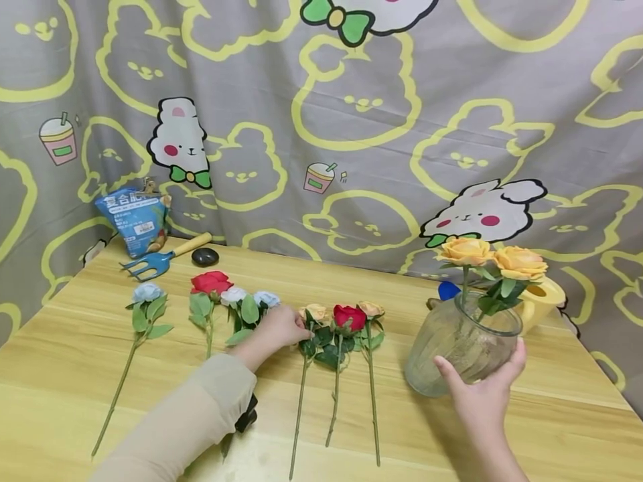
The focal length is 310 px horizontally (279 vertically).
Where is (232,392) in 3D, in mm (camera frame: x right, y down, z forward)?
(-99, 188, 336)

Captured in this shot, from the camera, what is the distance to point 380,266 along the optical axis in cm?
75.0

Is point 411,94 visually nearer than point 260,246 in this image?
Yes

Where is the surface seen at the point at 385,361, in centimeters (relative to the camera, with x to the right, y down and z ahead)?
(10.6, 22.7, 54.5)

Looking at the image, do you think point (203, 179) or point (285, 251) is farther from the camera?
point (285, 251)

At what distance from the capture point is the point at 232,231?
2.267ft

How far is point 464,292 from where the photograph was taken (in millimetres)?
433

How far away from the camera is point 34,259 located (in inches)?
17.75

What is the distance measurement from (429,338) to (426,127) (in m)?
0.37

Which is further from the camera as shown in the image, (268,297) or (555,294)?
(555,294)

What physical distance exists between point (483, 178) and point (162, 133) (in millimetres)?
592

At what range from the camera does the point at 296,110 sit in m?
0.51

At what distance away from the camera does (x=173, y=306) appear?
1.784 feet

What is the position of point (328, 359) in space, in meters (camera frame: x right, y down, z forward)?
(0.010, 0.218, 0.519)

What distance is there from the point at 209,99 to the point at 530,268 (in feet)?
1.71

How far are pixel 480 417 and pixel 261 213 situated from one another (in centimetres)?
50.6

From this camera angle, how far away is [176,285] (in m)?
0.58

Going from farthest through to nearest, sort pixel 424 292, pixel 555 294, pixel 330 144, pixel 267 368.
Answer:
pixel 424 292, pixel 555 294, pixel 330 144, pixel 267 368

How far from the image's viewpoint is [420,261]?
2.400ft

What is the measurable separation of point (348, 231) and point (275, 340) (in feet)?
1.07

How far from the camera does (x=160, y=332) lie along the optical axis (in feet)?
1.63

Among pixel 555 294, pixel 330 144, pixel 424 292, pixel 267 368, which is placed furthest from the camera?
pixel 424 292

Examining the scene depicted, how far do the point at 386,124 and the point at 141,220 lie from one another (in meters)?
0.51
